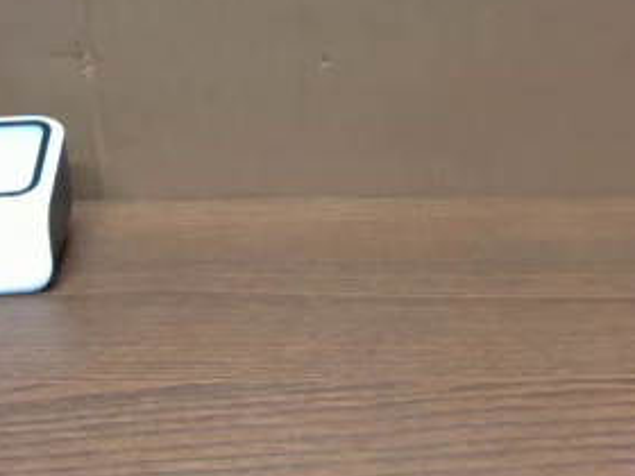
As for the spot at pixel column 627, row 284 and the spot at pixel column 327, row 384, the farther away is the spot at pixel column 627, row 284.
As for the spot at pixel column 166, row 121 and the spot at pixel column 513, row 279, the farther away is the spot at pixel column 166, row 121.
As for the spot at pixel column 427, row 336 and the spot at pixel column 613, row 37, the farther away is the spot at pixel column 613, row 37.
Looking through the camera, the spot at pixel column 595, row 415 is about 38.3 centimeters away.
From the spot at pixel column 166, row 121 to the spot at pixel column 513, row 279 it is 30.6 centimeters.
